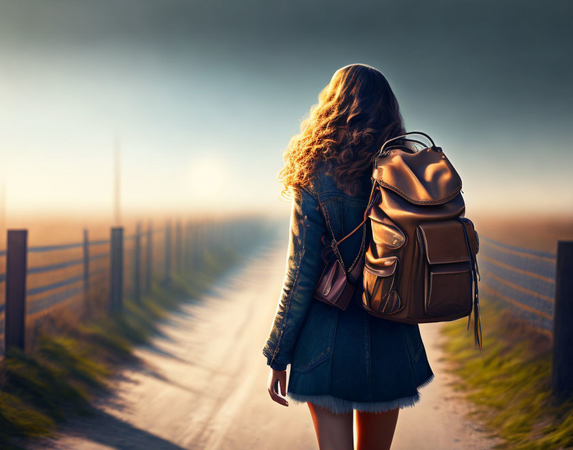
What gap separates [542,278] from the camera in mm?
5580

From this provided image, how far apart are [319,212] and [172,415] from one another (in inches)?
126

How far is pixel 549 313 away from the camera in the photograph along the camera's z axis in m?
5.26

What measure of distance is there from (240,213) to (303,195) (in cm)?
3306

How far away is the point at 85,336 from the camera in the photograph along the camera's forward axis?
6.25 metres

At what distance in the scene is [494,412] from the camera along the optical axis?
4.60m

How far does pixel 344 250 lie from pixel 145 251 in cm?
881

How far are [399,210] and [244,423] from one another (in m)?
3.23

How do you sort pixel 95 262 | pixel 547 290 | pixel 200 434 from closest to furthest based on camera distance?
pixel 200 434 < pixel 547 290 < pixel 95 262

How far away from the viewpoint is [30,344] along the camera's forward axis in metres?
5.17

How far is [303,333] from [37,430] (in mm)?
2794

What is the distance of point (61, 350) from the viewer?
17.7 feet

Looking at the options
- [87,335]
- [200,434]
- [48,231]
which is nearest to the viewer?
[200,434]

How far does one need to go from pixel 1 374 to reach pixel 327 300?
3.42 metres

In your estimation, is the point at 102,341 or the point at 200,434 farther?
the point at 102,341

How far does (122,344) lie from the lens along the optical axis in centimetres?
657

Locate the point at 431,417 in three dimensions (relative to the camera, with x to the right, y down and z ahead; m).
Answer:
(1.16, 1.55, 4.65)

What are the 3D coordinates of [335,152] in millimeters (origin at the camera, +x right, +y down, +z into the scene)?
(179, -265, 2107)

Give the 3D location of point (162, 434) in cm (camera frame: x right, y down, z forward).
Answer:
(-91, 153, 423)

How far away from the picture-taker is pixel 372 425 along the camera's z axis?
209cm

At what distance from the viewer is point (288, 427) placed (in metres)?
4.50

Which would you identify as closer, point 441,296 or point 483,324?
point 441,296

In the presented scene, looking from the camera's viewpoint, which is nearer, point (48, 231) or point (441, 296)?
point (441, 296)
